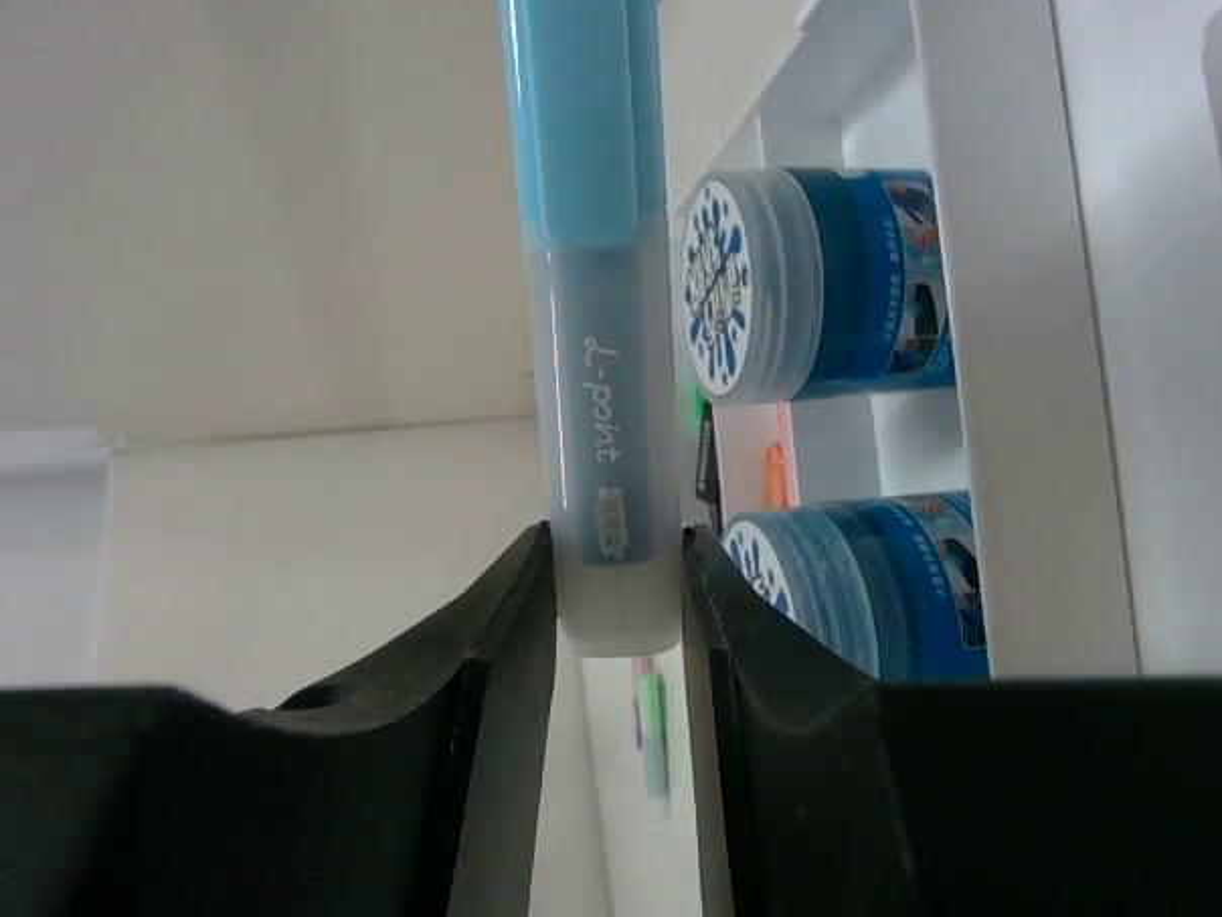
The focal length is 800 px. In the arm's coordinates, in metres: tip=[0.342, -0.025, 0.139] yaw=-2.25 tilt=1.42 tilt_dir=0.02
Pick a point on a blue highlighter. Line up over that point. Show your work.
Blue highlighter: at (577, 5)
Spot straight below the gripper: (1027, 520)
Offset right in the picture ≈ 0.029 m (measured parallel to the ground, though from here the point appears left of the landing spot)
Offset up in the picture ≈ 0.084 m
Picture right, in the arm's axes = (cos(yaw), sin(yaw)) = (cos(-2.25), sin(-2.25)) = (-0.628, -0.778)
Picture up, in the arm's axes = (-sin(yaw), cos(yaw)) = (0.778, -0.628)
Move = offset right · picture right + offset up · picture up = 0.029 · (-0.628, -0.778) + 0.084 · (0.778, -0.628) = (0.047, -0.075) m
Target = tip + move = (0.342, -0.025) + (0.047, -0.075) = (0.389, -0.100) m
Distance to move = √(0.047² + (-0.075)²) = 0.089 m
Lined up before moving (within 0.02 m)? 0.089 ≥ 0.02, so no
